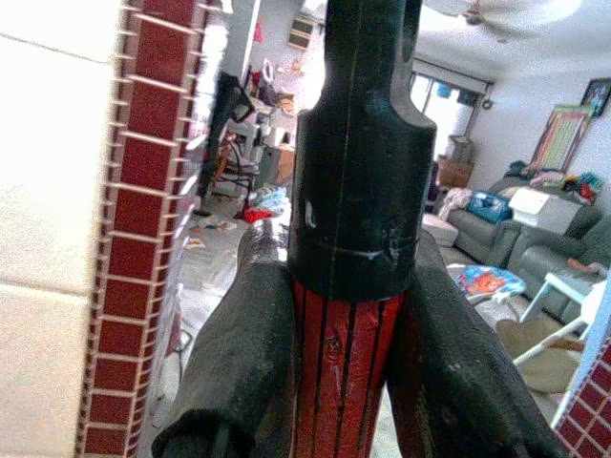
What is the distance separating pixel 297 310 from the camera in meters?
0.070

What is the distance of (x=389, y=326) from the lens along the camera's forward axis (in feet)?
0.224

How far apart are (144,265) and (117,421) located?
181 mm

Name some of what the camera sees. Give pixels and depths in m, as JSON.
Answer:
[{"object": "black end cap", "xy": [359, 191], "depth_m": 0.059}]

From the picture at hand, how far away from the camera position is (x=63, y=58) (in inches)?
10.97

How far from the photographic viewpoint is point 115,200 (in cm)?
31.6

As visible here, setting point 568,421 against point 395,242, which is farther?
point 568,421

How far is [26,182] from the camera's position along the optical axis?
0.305 m

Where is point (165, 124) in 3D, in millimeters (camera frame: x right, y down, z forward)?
(-111, -81, 299)

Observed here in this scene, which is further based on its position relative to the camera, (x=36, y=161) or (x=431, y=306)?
(x=36, y=161)

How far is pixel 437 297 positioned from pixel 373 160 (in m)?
0.025

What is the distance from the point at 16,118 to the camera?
289mm

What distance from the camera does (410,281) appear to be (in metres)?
0.068

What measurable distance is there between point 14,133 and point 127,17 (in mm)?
123

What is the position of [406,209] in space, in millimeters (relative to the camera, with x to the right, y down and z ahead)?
(15, -3, 62)

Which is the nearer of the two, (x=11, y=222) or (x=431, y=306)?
(x=431, y=306)

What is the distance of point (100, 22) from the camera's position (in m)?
0.272

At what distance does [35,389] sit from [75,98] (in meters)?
0.283
